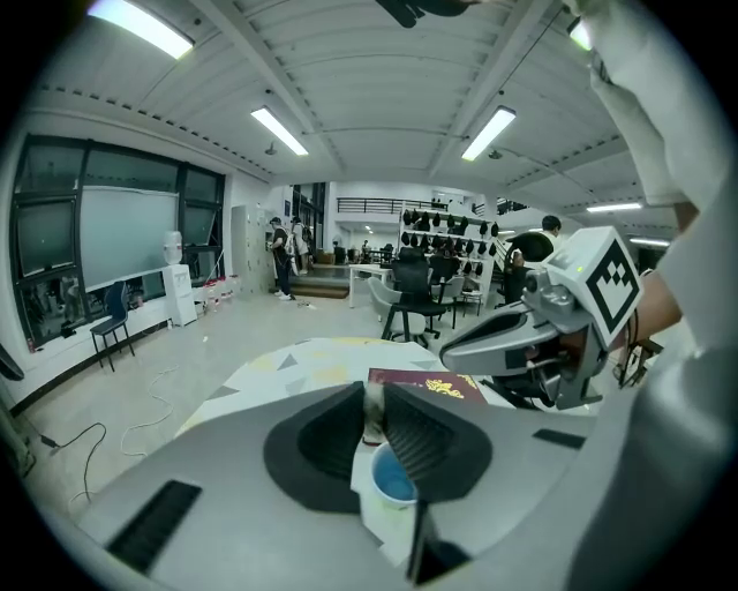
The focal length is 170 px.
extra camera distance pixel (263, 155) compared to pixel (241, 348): 3.0 feet
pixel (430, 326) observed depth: 7.3 feet
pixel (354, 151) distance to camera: 8.8 feet
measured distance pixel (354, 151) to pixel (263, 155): 5.9 feet
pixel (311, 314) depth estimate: 8.8 feet
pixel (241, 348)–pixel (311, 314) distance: 4.0 feet
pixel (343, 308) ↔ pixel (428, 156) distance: 10.6 feet
